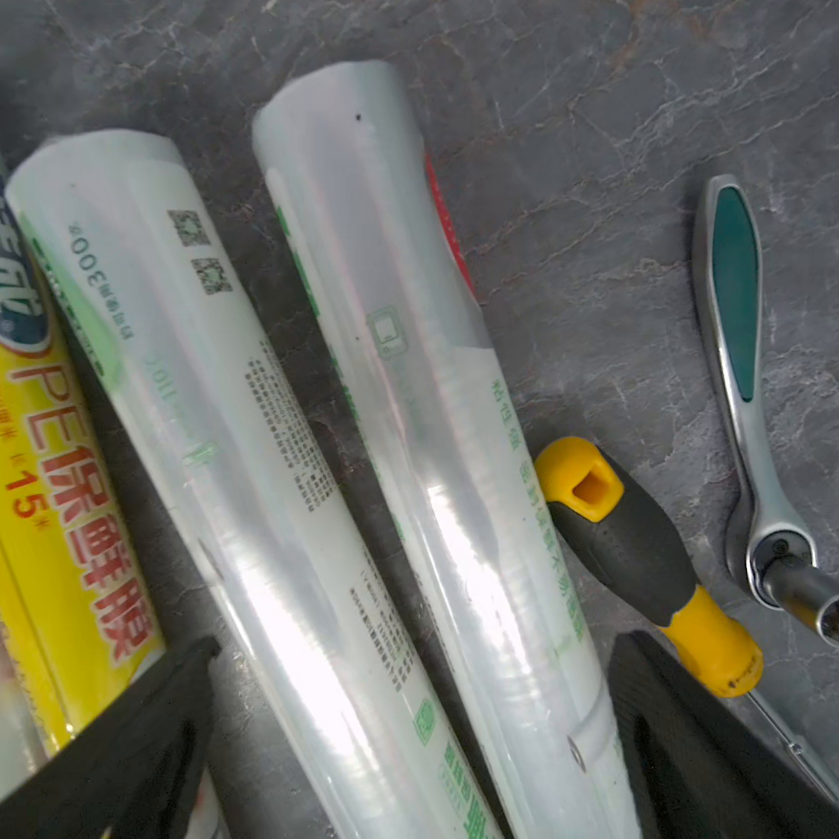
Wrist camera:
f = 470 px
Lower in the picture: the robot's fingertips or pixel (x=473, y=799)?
pixel (x=473, y=799)
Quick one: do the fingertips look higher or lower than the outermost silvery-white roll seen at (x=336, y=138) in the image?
lower
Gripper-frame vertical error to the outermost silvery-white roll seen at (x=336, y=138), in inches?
up 3.6 in
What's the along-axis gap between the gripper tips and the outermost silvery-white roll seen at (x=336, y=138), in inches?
3.2 in
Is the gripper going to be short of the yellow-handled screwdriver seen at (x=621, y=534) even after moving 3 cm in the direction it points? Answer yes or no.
yes
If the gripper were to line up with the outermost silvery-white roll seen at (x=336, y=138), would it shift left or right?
left
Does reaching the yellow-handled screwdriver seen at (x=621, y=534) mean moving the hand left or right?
right
